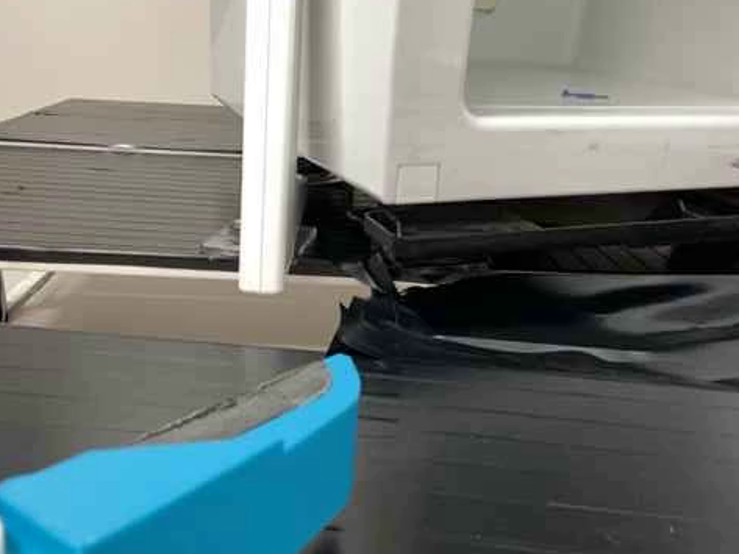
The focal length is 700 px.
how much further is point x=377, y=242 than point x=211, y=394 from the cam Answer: around 8 cm
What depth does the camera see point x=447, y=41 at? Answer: around 28 cm
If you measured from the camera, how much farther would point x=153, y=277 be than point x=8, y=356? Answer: around 10 cm
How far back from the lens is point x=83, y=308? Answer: around 36 cm
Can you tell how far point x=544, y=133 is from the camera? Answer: around 31 cm
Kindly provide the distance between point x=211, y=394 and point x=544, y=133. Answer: around 18 cm
